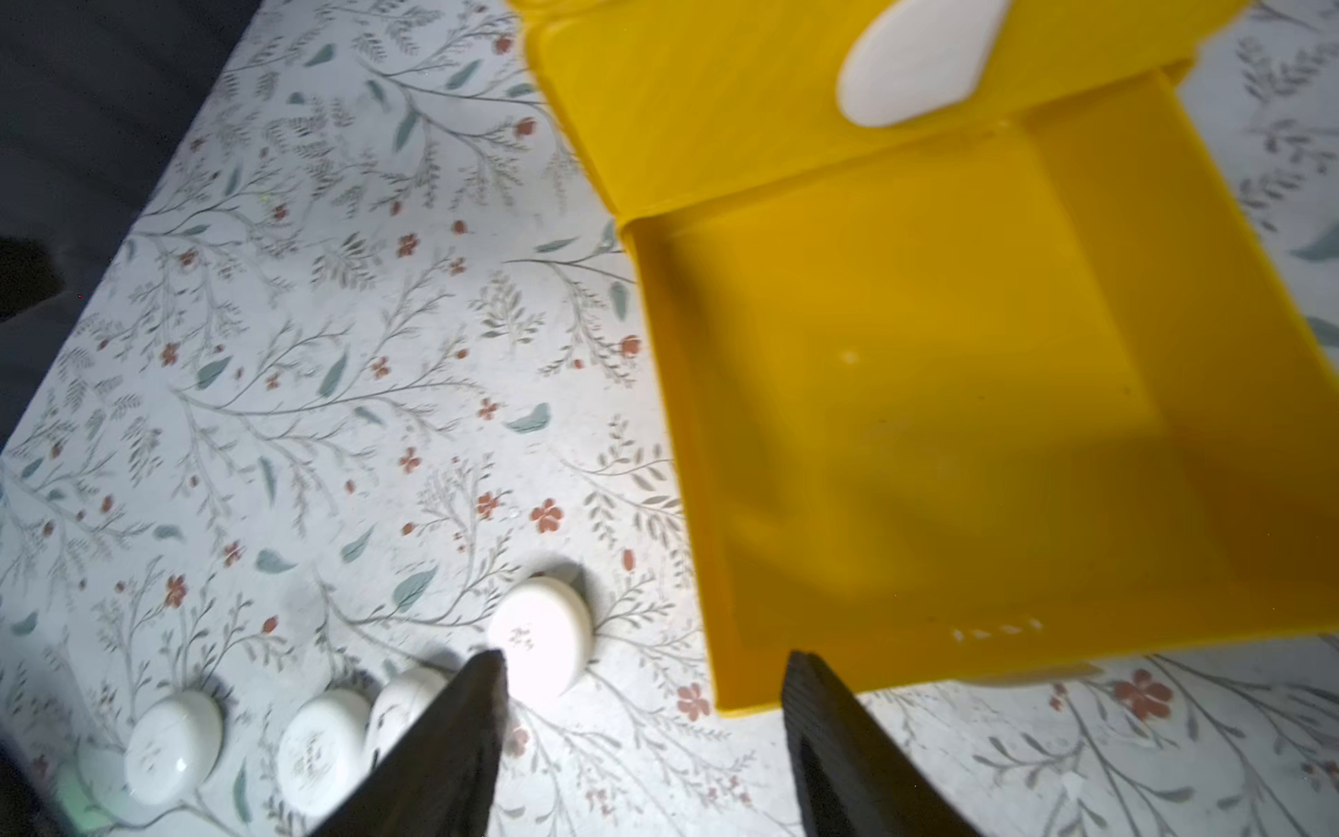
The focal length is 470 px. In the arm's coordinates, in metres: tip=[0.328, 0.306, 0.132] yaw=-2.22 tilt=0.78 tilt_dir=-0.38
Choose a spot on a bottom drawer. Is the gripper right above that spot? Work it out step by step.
Bottom drawer: pixel (941, 434)
Where the gripper would land: (701, 631)
Error right in the picture ≈ 0.098 m
Error up in the picture ≈ 0.069 m
Picture right, in the arm's axes = (cos(yaw), sin(yaw)) = (cos(-2.22), sin(-2.22)) = (-0.605, -0.797)
Picture up, in the arm's axes = (-sin(yaw), cos(yaw)) = (0.797, -0.605)
Move = error right × picture right + error up × picture up = 0.098 × (-0.605, -0.797) + 0.069 × (0.797, -0.605) = (-0.004, -0.120) m
New position = tip + move = (0.328, 0.306) + (-0.004, -0.120) = (0.324, 0.186) m
Distance to move = √((-0.004)² + (-0.120)²) = 0.120 m
Lined up (within 0.02 m)? 0.120 ≥ 0.02, so no
